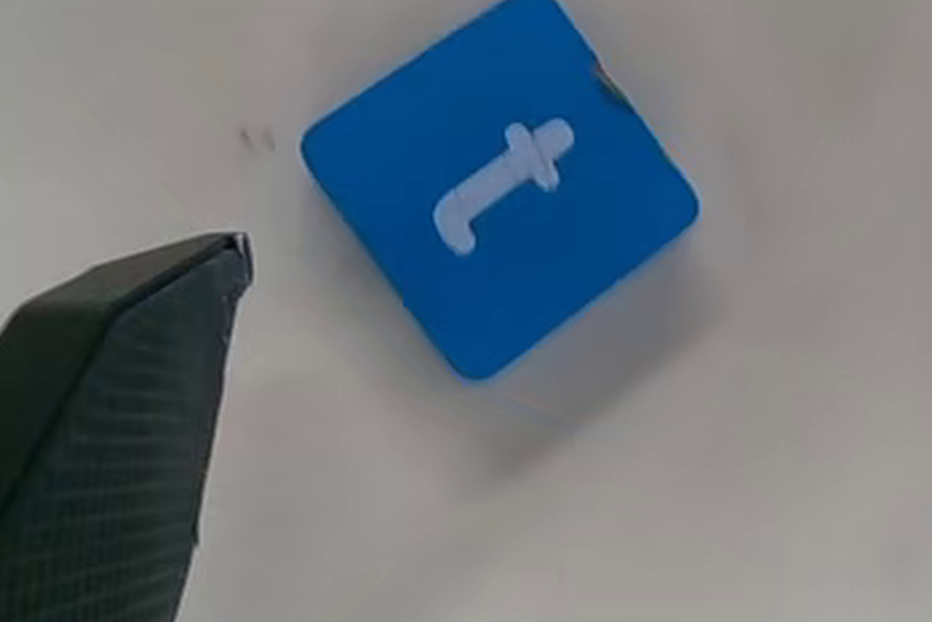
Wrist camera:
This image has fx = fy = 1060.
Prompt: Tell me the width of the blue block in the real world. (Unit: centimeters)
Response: 3.3 centimeters, roughly.

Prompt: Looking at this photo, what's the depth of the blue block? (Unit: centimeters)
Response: Around 11.7 centimeters.

